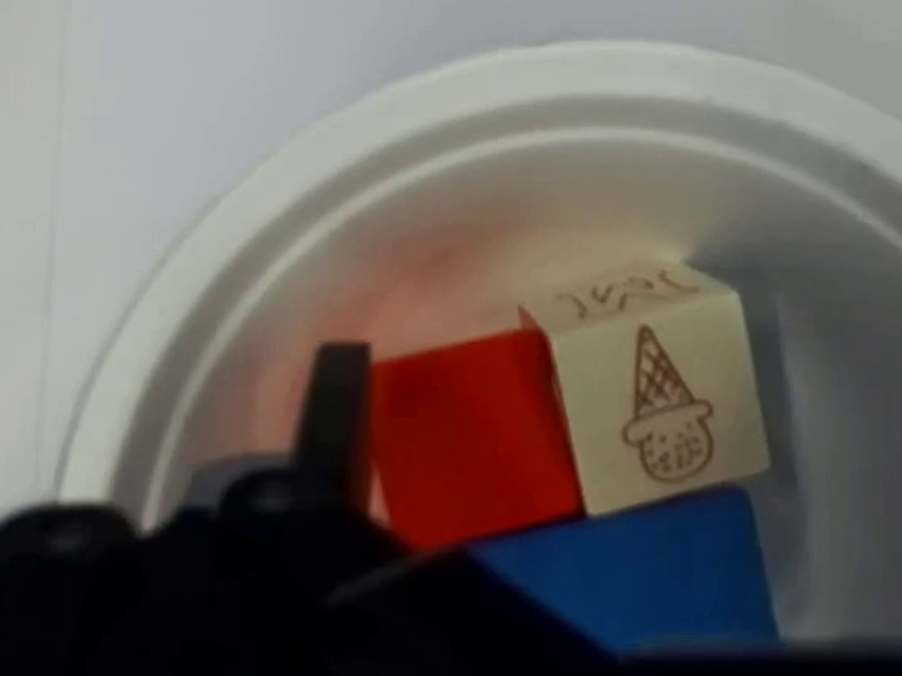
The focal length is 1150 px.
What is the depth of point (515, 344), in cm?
18.6
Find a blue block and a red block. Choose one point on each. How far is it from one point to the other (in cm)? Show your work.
Blue block: pixel (647, 573), depth: about 18.0 cm
Red block: pixel (474, 458), depth: about 18.4 cm
Offset in the image plane: about 3.2 cm
Depth offset = 18.4 - 18.0 = 0.4 cm
Distance = sqrt(offset in the image plane^2 + depth offset^2) = sqrt(3.2^2 + 0.4^2) = 3.2 cm
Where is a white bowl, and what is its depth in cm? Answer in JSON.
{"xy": [600, 66], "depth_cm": 17.4}
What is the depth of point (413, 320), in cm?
20.5
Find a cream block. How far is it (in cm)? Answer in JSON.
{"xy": [670, 402], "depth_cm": 18.2}
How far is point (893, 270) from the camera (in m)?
0.181
